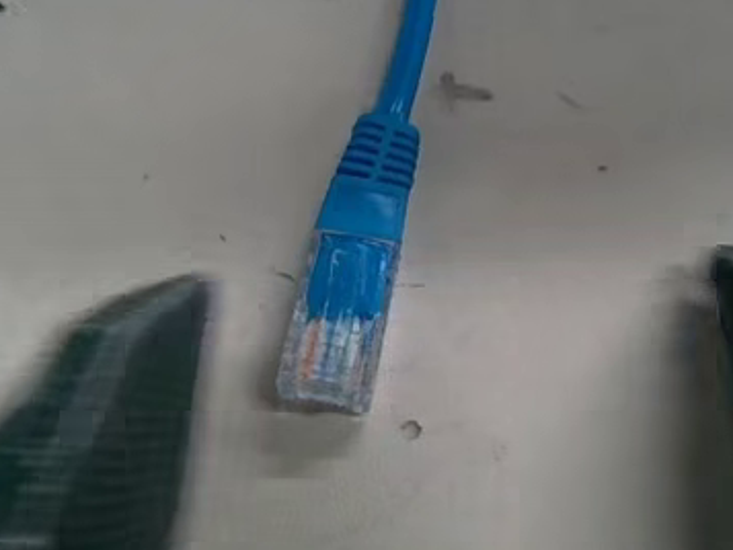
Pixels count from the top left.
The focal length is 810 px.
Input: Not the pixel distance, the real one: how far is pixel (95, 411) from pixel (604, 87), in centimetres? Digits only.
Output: 8.4
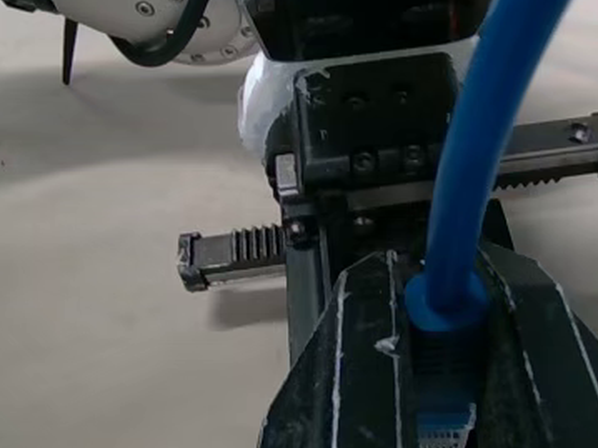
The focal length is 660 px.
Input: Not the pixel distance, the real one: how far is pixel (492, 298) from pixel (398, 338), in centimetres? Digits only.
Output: 1.4
